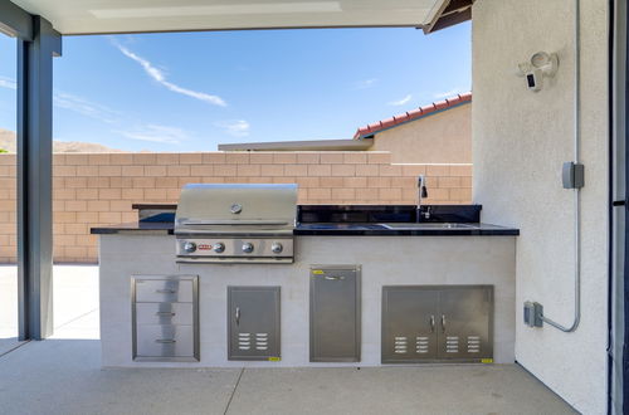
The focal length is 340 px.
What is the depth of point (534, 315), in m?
2.139
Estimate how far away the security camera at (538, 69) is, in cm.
203.7
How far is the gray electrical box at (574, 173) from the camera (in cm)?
176.8
